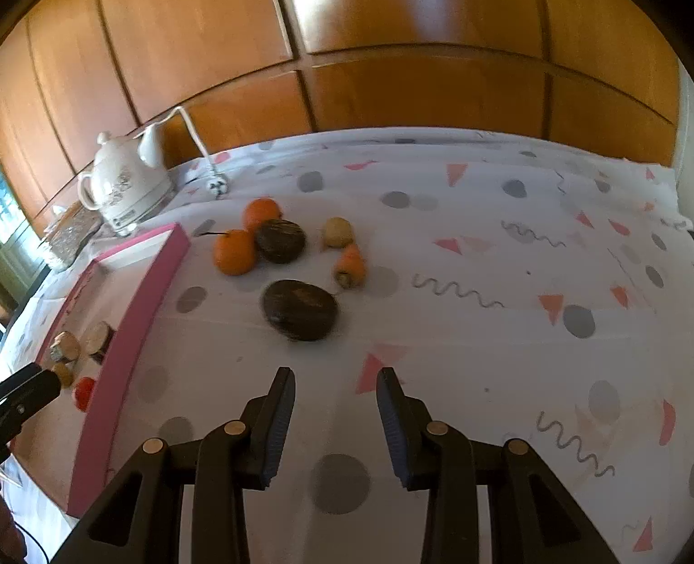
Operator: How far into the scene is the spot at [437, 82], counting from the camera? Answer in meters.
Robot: 0.322 m
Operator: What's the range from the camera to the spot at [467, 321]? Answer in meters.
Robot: 0.166 m
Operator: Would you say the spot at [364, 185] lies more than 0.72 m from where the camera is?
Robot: no
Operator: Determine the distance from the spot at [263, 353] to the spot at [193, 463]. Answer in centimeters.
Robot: 11.2 cm
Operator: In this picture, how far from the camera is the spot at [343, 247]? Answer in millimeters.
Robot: 234 mm
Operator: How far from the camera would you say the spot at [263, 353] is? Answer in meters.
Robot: 0.169 m
